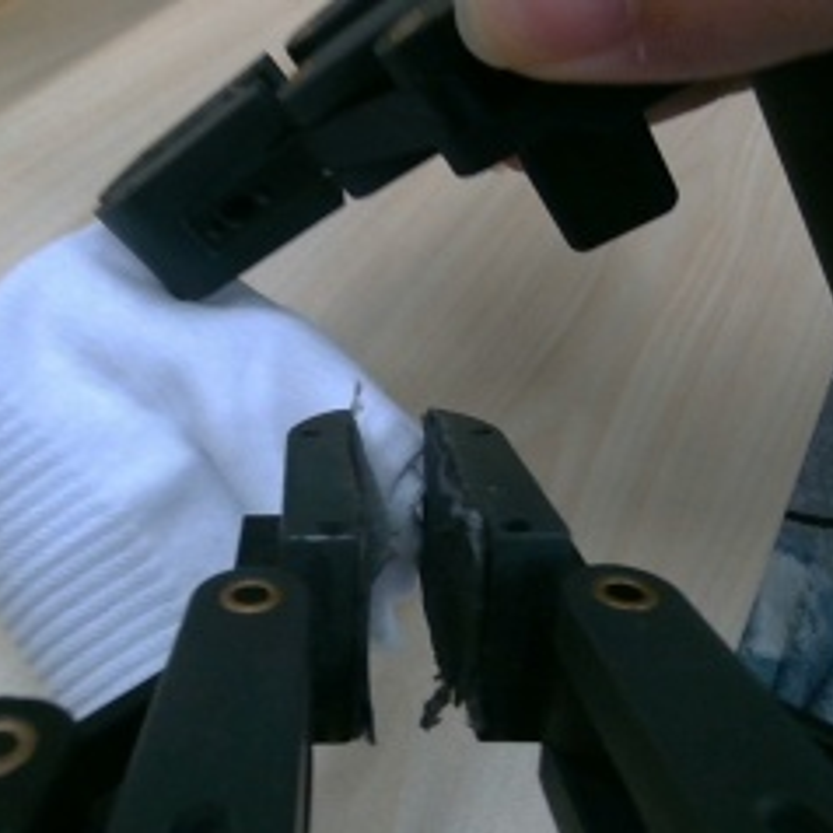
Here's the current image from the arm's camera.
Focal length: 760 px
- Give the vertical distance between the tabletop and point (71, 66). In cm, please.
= 0.0
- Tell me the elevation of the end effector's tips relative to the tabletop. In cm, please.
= 5.7
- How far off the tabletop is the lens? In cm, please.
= 15.7
